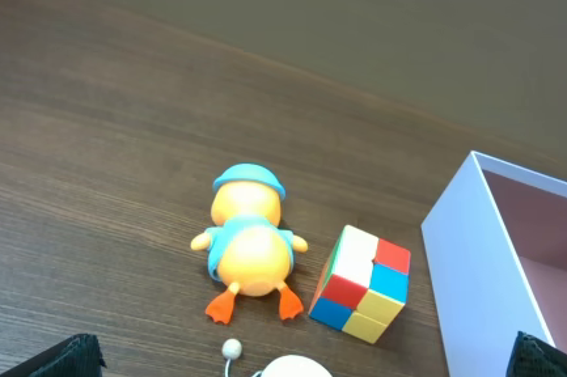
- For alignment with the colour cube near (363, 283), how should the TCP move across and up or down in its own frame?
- 35 millimetres to the right, 86 millimetres down.
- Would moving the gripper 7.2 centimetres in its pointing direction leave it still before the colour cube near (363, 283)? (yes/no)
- Yes.
